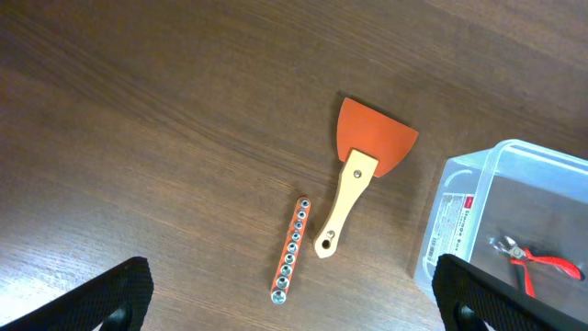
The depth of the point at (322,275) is 35.4 centimetres.
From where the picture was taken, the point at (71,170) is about 33.9 centimetres away.
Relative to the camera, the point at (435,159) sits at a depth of 37.0 centimetres.
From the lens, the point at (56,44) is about 34.5 centimetres away.
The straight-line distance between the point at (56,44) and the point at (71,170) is 14.9 centimetres.
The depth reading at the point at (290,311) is 35.0 centimetres.
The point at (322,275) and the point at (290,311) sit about 5.5 centimetres from each other.
